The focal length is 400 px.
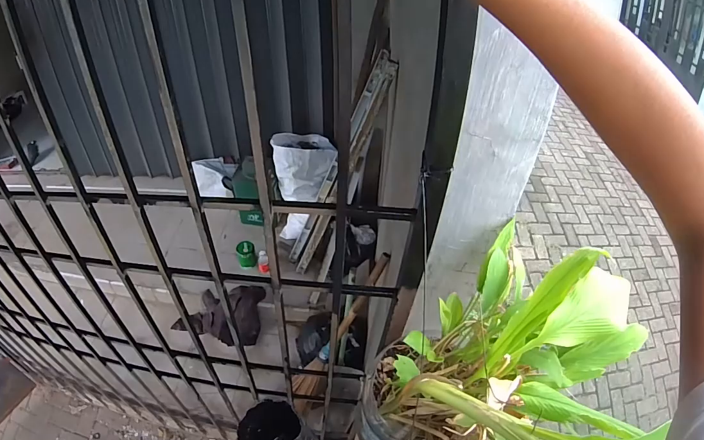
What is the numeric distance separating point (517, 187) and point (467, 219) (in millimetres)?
109

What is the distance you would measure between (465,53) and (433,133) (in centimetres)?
11.1

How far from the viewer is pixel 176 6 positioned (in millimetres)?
1631

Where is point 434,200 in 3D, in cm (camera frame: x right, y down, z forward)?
(11.6, -2.6, 54.5)

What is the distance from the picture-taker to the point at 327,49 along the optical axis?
1.761 metres

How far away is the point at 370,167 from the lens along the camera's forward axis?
2107 mm

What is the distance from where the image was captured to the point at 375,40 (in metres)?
1.637

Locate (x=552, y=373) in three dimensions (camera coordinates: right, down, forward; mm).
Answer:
(292, 204, 473)

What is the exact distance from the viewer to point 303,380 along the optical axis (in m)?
1.422

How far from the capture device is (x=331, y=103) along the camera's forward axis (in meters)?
1.937

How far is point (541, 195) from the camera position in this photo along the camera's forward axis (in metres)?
2.791

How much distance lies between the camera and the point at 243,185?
6.946ft

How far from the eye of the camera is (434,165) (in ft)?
1.648

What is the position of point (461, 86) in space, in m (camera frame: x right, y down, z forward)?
(0.132, -0.151, 0.430)
